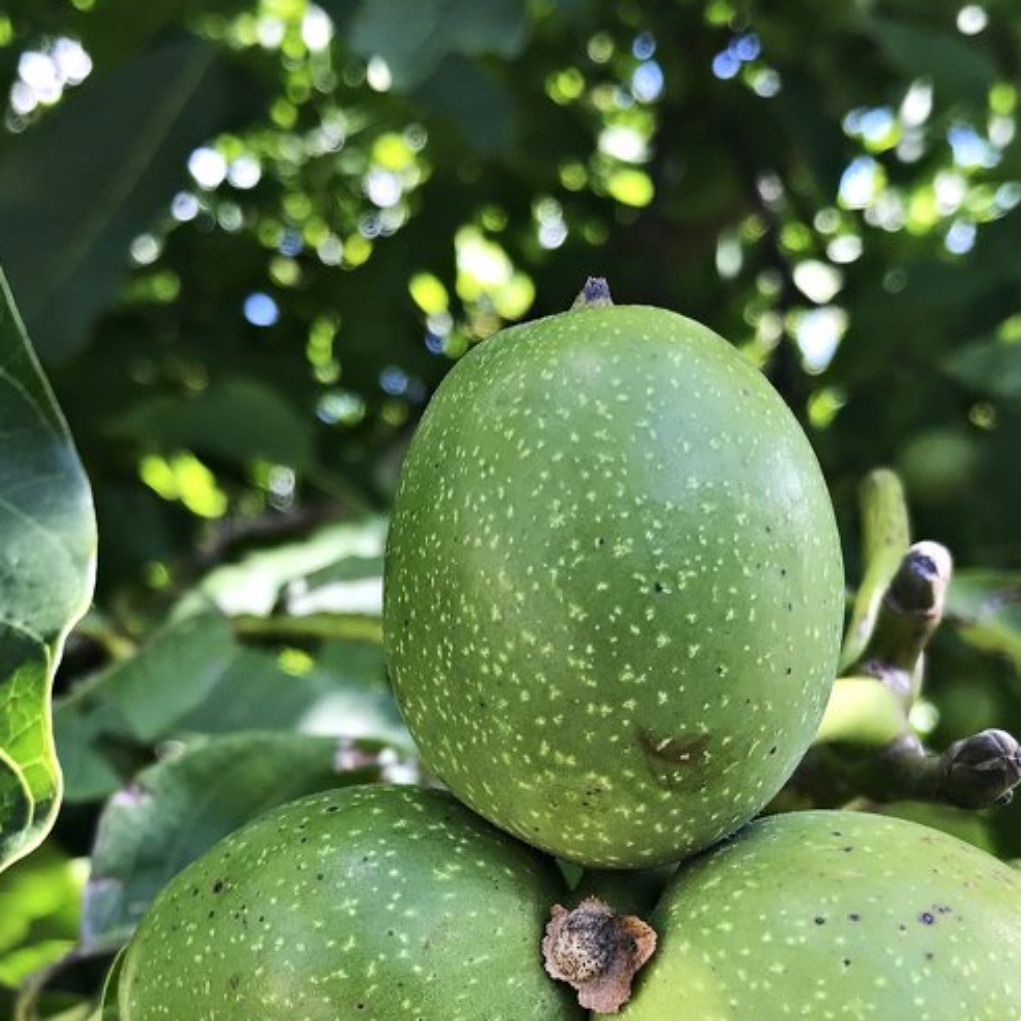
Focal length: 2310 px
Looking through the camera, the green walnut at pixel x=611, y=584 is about 202 millimeters away.
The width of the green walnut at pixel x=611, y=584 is 41 millimeters.
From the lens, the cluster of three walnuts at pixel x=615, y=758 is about 206 millimeters away.
